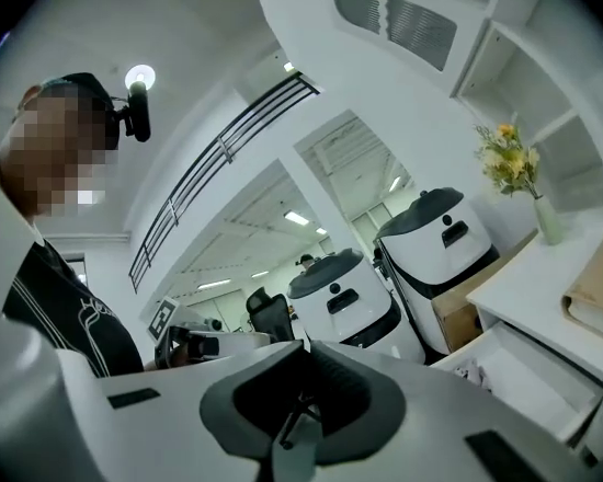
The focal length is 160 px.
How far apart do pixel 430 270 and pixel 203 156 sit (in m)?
3.939

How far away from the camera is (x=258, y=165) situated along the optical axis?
7.417 feet

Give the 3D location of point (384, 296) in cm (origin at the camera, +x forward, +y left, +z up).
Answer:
(83.9, -47.0, -30.7)

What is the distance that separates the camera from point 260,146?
2254 mm

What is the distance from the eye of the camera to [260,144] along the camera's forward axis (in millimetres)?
2257

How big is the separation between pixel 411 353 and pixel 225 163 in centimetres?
358.1

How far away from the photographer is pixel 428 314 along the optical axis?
0.742 meters

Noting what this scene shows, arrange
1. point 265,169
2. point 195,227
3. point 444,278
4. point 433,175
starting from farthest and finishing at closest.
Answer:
point 195,227
point 265,169
point 433,175
point 444,278

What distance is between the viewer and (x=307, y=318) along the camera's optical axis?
0.854 meters

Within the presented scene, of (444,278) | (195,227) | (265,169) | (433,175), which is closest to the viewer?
(444,278)

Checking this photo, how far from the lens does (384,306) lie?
2.686 ft

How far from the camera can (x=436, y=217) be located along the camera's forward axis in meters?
0.709

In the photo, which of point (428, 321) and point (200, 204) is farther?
point (200, 204)

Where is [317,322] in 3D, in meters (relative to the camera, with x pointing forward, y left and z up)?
(0.835, -0.087, -0.447)

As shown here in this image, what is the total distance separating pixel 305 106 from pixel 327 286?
246.4cm

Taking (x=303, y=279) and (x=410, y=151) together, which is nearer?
(x=303, y=279)

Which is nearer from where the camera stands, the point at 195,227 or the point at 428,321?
the point at 428,321

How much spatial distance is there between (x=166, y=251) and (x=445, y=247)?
4.289 m

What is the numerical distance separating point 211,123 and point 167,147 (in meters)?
1.260

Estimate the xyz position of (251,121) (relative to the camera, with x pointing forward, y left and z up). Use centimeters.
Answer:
(270.8, 92.4, 226.2)

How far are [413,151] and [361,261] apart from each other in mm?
1126

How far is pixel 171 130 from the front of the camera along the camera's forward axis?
283.7 cm

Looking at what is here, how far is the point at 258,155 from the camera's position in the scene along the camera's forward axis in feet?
7.434
